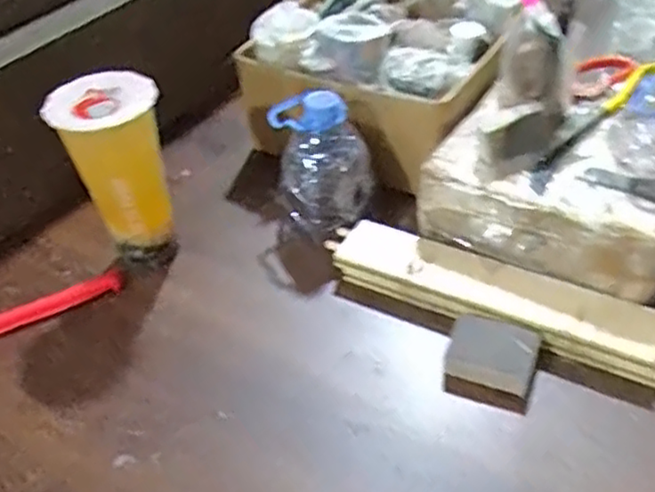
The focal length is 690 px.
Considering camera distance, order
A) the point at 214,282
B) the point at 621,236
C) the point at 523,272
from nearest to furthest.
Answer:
the point at 621,236 → the point at 523,272 → the point at 214,282

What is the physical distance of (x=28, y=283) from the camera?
27.63 inches

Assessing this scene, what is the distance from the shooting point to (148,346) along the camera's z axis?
0.619 meters

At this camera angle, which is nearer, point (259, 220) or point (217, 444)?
point (217, 444)

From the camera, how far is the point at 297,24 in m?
0.712

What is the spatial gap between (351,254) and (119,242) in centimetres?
22.0

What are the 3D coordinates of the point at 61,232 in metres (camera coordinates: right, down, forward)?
(-0.266, -0.014, 0.704)

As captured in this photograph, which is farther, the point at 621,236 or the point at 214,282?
the point at 214,282

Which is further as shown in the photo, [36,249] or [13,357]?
[36,249]

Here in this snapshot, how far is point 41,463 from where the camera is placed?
0.546 metres

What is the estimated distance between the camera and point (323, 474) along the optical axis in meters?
0.527

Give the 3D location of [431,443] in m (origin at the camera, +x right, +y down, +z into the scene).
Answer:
(0.080, 0.152, 0.534)

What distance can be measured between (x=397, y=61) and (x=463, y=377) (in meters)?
0.307

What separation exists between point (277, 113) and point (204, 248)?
0.153 m

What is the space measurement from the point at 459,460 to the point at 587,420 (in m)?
0.106

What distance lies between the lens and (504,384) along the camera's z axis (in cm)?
55.2

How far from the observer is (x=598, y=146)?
0.602 metres

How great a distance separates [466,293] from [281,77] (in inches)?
12.54

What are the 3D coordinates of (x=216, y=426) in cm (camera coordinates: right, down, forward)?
(-8.9, 14.4, 55.9)

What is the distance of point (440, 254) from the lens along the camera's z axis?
2.140 feet

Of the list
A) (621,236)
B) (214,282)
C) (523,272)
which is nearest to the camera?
(621,236)

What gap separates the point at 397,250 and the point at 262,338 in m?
0.146

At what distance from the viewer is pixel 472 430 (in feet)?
1.762
